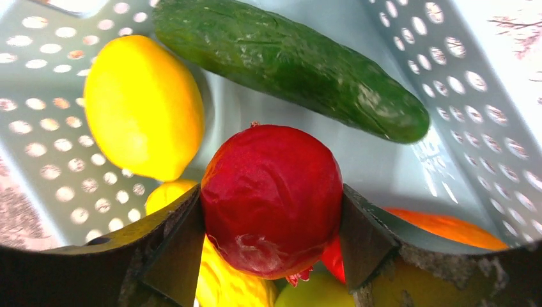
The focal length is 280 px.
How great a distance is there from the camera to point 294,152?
10.9cm

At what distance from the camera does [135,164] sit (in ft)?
0.53

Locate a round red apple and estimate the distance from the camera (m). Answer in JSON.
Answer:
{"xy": [271, 198], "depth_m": 0.102}

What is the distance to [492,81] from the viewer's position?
0.09 meters

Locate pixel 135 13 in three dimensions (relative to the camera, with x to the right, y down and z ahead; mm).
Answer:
(-86, -89, 170)

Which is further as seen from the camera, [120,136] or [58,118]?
[58,118]

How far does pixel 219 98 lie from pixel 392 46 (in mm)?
117

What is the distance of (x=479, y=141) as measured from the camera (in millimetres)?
128

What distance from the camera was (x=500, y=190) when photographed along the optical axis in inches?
5.45

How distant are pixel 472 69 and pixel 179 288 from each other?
12.8cm

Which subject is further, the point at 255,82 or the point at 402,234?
the point at 255,82

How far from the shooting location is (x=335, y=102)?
0.486 ft

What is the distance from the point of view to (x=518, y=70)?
88 mm

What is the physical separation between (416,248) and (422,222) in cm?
10.4

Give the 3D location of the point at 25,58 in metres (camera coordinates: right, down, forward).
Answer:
(-0.141, -0.056, 0.155)

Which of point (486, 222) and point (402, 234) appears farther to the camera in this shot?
point (486, 222)

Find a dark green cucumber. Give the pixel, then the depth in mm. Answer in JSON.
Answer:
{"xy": [287, 64], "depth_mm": 142}

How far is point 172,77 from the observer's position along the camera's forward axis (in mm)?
159

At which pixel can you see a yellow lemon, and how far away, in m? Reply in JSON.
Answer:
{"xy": [144, 105], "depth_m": 0.152}

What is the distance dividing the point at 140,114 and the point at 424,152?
0.566 feet
